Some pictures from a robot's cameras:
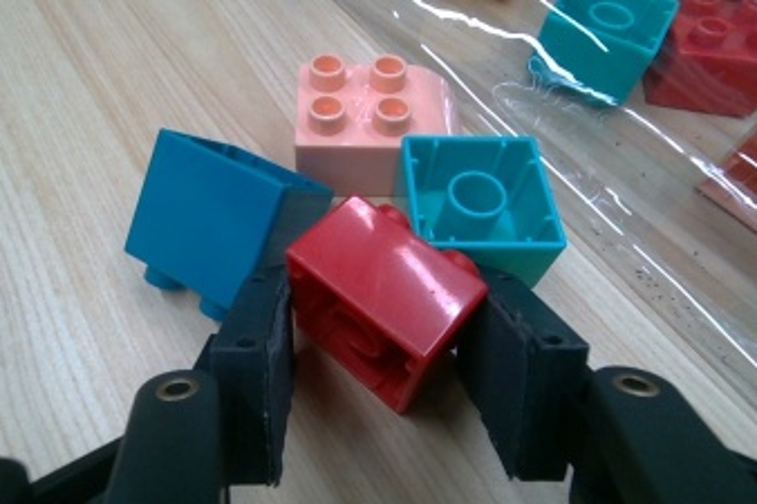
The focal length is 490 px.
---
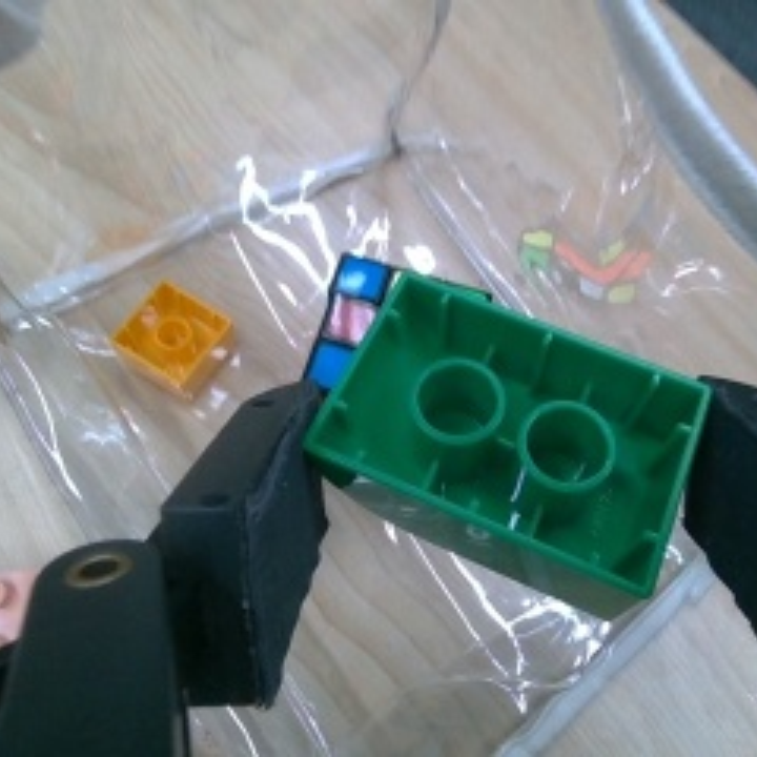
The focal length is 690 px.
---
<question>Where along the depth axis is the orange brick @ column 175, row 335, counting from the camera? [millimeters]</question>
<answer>~256 mm</answer>
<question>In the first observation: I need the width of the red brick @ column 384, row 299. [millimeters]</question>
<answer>~28 mm</answer>
